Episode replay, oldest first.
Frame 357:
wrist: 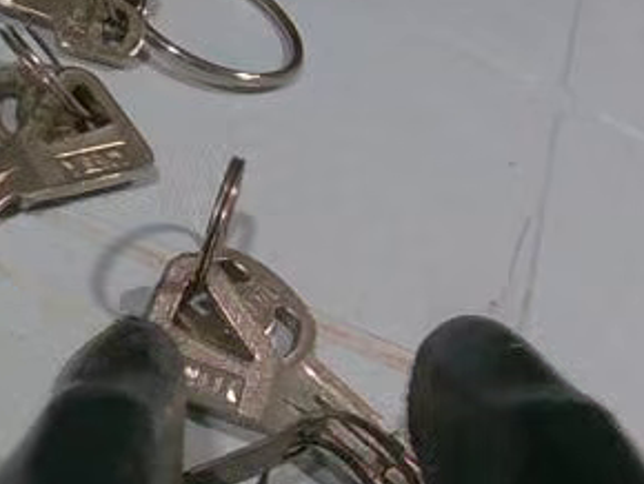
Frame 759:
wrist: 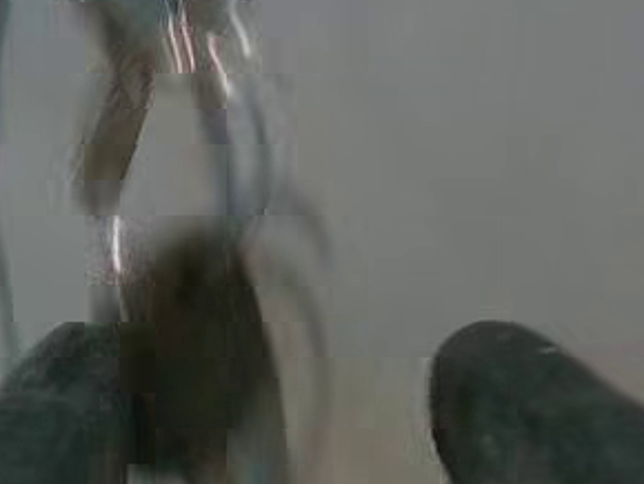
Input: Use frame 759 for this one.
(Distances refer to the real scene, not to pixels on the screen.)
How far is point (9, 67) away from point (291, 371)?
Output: 2.6 inches.
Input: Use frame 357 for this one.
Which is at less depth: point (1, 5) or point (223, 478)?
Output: Point (223, 478).
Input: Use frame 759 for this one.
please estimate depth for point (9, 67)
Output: 5.4 inches.
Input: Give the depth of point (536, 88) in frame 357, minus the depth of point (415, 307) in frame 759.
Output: 5.0 inches.
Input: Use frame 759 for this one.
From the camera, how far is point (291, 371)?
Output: 4.6 inches.
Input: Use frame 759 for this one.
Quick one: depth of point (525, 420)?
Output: 3.2 inches.
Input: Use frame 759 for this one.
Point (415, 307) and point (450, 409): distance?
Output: 0.6 inches.
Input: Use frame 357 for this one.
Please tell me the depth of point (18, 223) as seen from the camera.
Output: 5.3 inches.
